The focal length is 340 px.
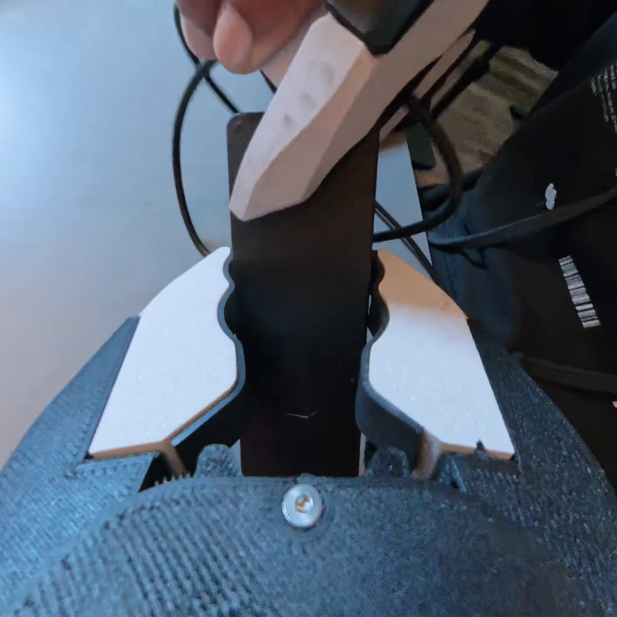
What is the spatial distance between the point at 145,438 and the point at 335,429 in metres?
0.075

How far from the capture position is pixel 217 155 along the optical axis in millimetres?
225

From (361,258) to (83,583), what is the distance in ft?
0.285

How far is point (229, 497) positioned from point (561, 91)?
13.95 inches

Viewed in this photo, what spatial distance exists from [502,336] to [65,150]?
304 mm

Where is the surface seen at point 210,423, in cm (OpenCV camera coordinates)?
(-1.9, 2.2, 7.0)

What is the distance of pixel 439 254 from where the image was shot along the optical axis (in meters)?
0.287

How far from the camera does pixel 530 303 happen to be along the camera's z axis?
23.8 centimetres

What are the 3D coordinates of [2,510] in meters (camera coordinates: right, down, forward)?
(-0.048, 0.031, 0.055)

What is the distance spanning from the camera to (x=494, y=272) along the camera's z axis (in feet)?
0.834

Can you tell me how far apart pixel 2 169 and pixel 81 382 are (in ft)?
0.557

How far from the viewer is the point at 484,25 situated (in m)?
0.100

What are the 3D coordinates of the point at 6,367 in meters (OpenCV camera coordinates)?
(-0.132, 0.025, 0.150)

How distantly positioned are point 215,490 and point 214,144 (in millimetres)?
230

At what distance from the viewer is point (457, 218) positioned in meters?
0.297

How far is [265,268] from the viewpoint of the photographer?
0.351ft

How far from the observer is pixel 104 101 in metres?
0.201

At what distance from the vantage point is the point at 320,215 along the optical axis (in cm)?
9.8
